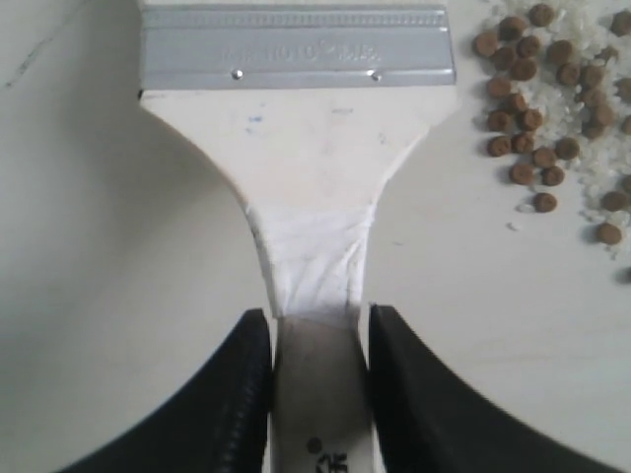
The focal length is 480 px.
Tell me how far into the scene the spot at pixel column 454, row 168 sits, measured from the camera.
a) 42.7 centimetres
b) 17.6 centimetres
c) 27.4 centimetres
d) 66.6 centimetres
b
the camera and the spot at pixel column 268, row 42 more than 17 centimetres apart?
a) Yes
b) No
b
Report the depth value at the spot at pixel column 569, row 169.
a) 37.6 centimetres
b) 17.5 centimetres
b
